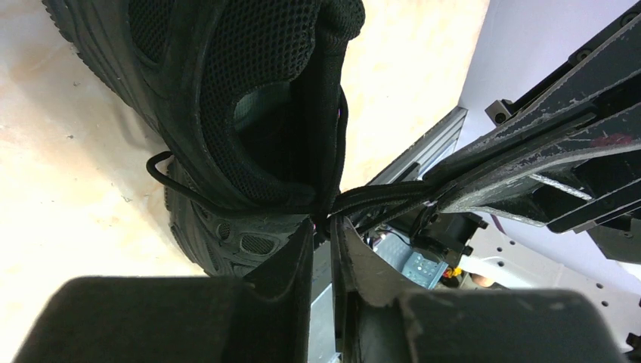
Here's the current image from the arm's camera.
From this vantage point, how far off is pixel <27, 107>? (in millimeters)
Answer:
It's about 139 mm away.
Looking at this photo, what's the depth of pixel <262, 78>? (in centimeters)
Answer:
The camera is 9.5 cm from pixel <262, 78>.
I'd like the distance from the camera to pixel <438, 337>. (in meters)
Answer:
Pixel <438, 337> sits about 0.030 m away.
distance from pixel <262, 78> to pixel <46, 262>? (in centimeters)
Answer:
Just about 17.2 cm.
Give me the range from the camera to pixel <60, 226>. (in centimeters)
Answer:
Pixel <60, 226> sits about 17.2 cm away.
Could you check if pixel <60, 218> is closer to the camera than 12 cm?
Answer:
No.
